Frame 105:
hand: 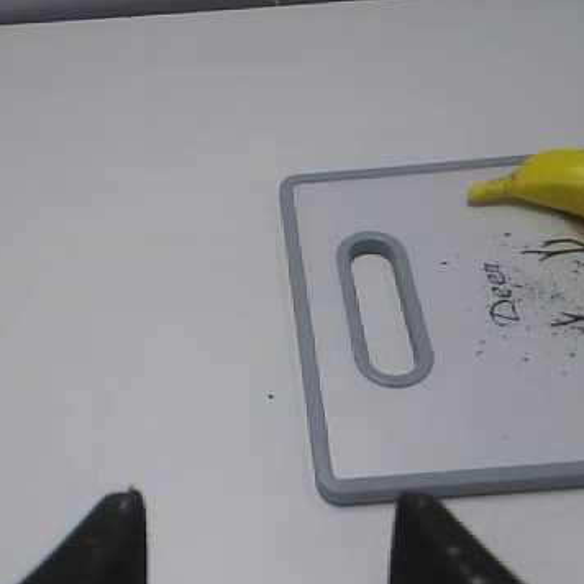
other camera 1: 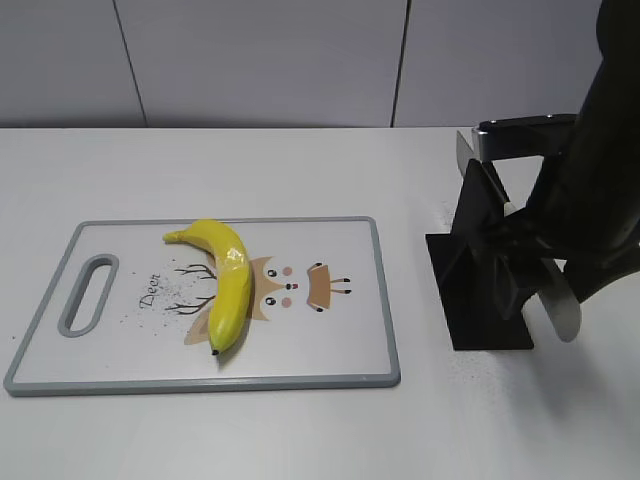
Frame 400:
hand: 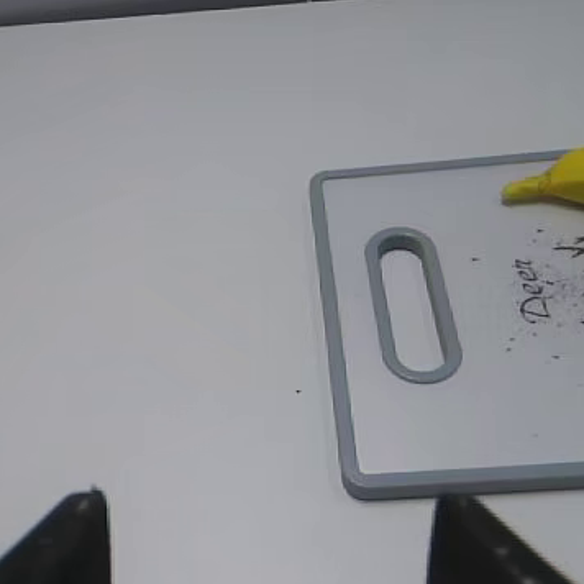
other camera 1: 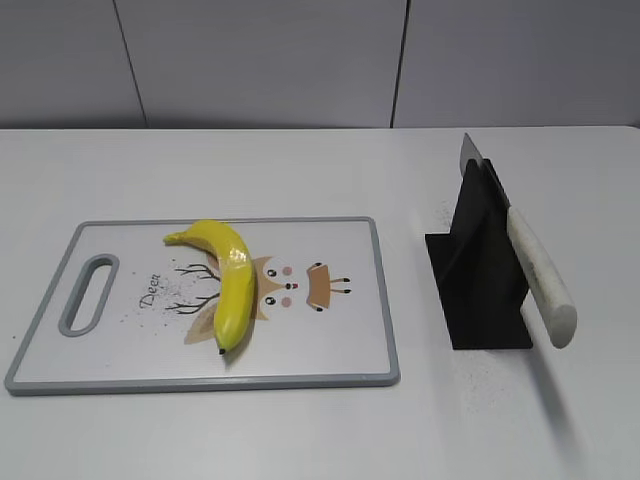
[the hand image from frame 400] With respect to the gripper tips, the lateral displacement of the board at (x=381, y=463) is 5.6 cm right.
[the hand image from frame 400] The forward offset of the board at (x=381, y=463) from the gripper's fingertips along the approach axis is 23.3 cm.
